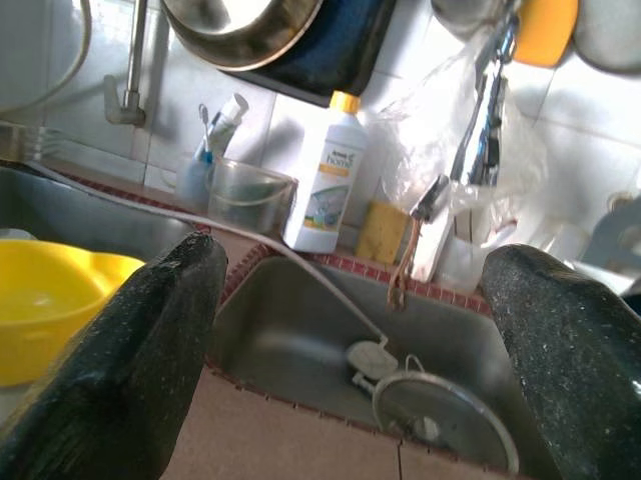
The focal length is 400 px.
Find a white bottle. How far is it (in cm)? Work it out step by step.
Pixel: (333, 150)
Endpoints: (307, 251), (347, 94)
Size in pixels = √((347 - 307)² + (251 - 94)²) = 162 px
Physical size ≈ 22.9 cm
Distance from the camera = focal length × physical size / size in pixels = 400 × 22.9 / 162 = 56.5 cm
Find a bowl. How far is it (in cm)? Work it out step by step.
Pixel: (250, 197)
Endpoints: (211, 187), (288, 208)
Size in pixels = √((288 - 211)² + (208 - 187)²) = 80 px
Physical size ≈ 11.5 cm
Distance from the camera = focal length × physical size / size in pixels = 400 × 11.5 / 80 = 57.5 cm
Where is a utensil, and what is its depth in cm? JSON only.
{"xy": [236, 35], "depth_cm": 54.3}
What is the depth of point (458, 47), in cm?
59.3
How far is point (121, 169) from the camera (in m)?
0.695
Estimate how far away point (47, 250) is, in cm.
27.8
